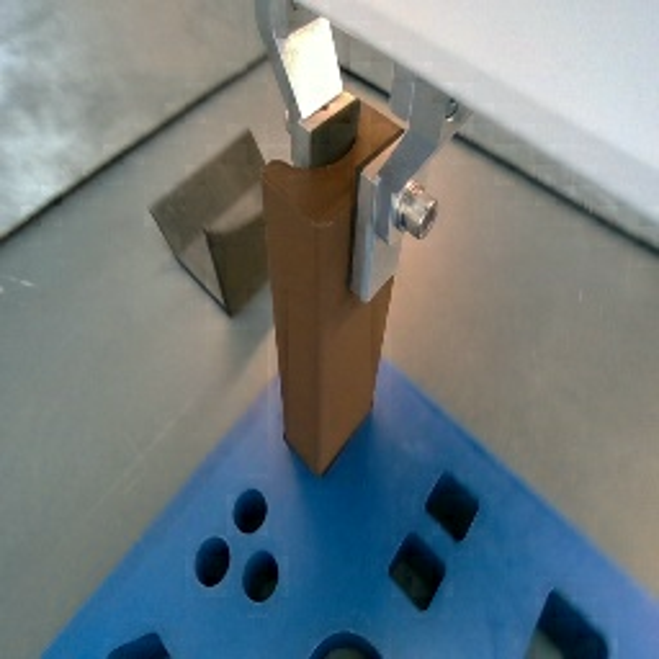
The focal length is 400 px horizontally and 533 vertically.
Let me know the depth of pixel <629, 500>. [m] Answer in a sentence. In camera coordinates, pixel <629, 500> has a depth of 0.263 m.
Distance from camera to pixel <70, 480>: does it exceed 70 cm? no
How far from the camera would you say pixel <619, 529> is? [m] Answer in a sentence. Looking through the camera, pixel <619, 529> is about 0.255 m away.
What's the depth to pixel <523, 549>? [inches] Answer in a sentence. Measured from the camera, pixel <523, 549> is 8.1 in away.
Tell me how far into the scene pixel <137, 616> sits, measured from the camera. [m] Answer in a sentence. Pixel <137, 616> is at a depth of 0.200 m.
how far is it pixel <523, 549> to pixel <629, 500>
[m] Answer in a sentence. The real-world distance between pixel <523, 549> and pixel <629, 500> is approximately 0.114 m.
